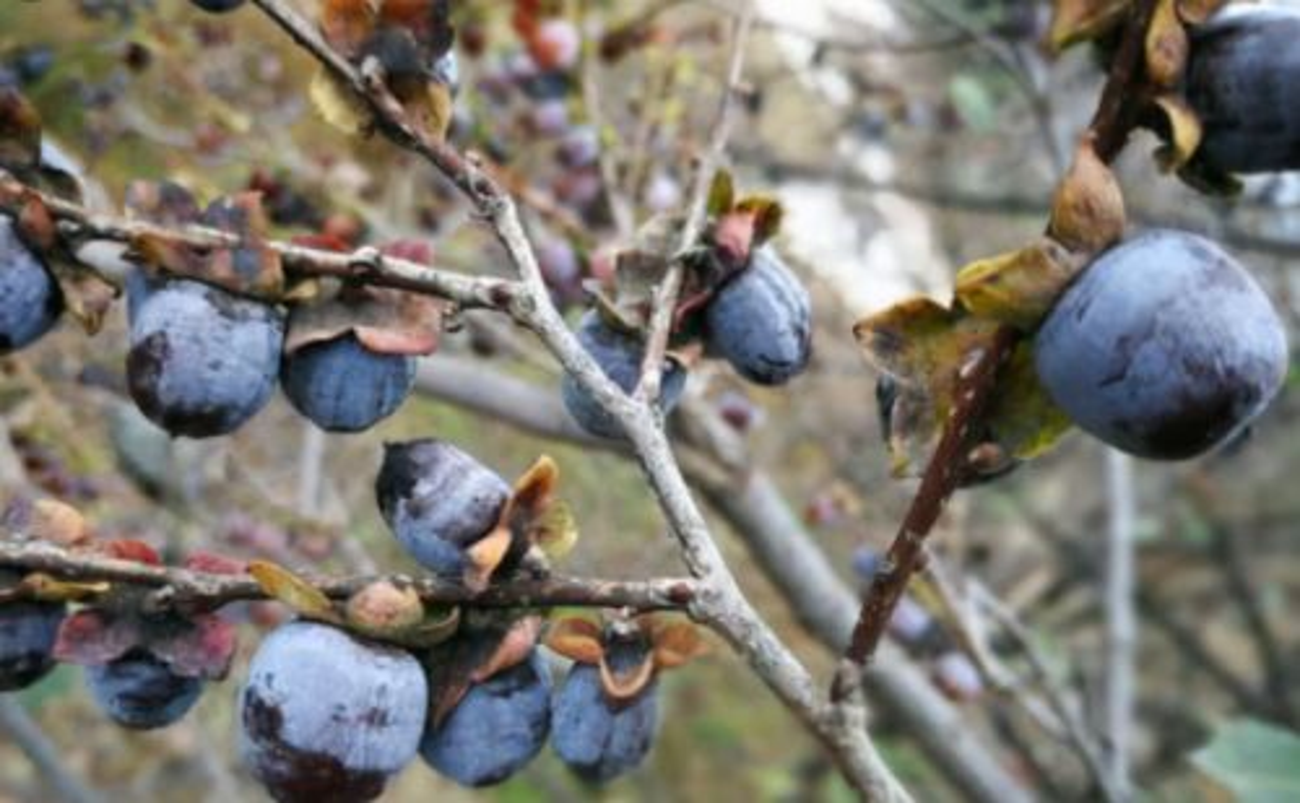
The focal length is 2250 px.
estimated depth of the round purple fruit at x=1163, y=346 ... 16 cm
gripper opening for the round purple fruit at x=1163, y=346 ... 2 cm
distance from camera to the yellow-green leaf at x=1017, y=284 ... 17 cm
